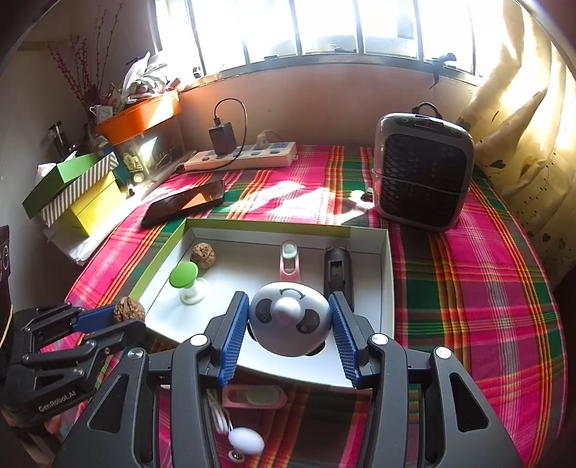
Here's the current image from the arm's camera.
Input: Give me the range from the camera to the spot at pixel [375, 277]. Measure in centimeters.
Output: Estimated at 20.3 cm.
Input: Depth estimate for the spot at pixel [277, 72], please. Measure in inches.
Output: I'd say 16.3 in.
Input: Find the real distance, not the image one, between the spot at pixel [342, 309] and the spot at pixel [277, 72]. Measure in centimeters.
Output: They're about 53.8 cm apart.
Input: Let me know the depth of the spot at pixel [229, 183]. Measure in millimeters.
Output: I'd say 396 mm.
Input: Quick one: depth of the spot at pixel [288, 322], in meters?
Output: Its depth is about 0.102 m.
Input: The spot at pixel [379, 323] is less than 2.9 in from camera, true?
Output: no
